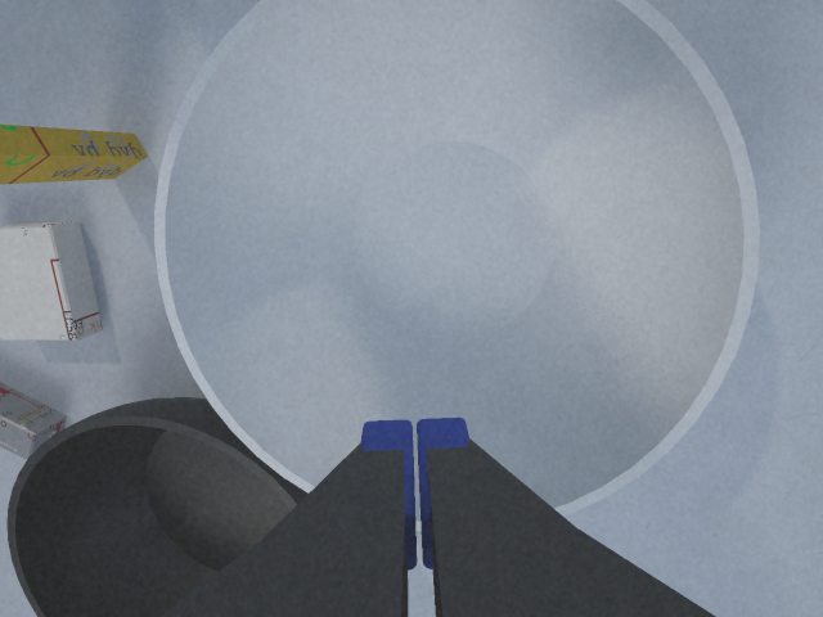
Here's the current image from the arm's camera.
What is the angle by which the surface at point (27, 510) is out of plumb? 3 degrees
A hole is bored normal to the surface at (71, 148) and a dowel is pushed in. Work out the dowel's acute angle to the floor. 0 degrees
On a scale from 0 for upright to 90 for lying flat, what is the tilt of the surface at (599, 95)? 37 degrees
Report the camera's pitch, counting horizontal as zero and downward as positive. 72 degrees
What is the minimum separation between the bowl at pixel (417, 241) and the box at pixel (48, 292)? 87 mm
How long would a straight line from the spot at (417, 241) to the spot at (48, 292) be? 161 mm
